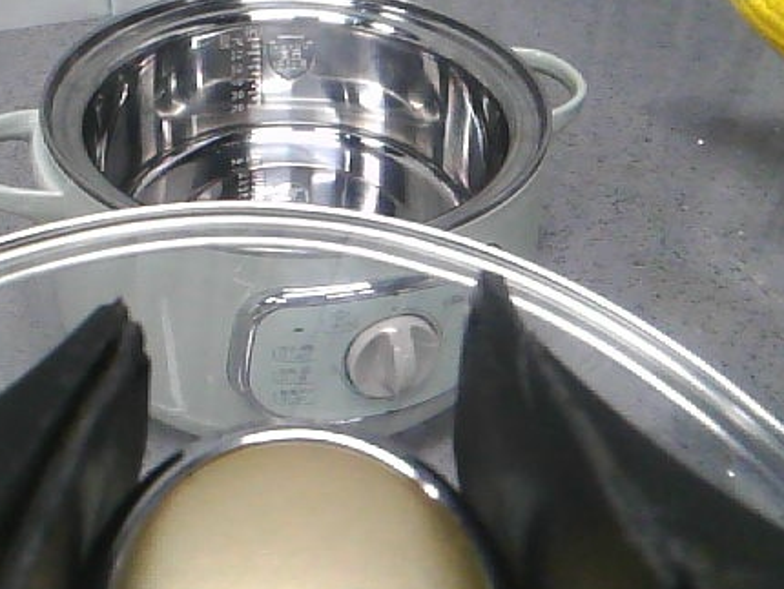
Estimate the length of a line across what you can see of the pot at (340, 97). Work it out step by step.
Physical span ≈ 23.0 cm
Edge pixels: (44, 94), (556, 129)
Span in the image = √((556 - 44)² + (129 - 94)²) = 513 px
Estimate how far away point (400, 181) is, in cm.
51.2
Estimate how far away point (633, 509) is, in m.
0.08
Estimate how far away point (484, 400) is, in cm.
11.4
